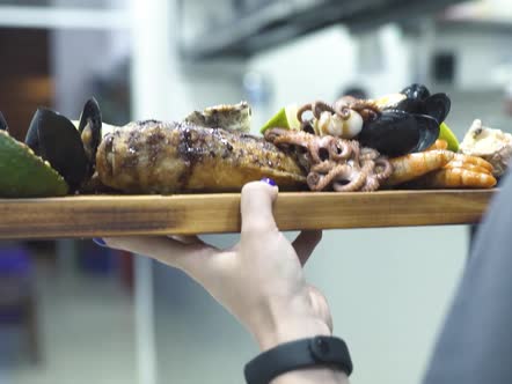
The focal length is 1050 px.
Prompt: What is the true length of the baby octopus at (335,161), not its size in pixels?
Response: 0.085 metres.

Prompt: What's the black mussel shell at (399,133)'s width?
Response: 0.031 metres.

Prompt: Determine the distance from the black mussel shell at (399,133) to the lime wedge at (284,119).
Response: 0.093 metres.

Prompt: Quick one: depth of the mussel at (66,141)?
Response: 0.660 metres.

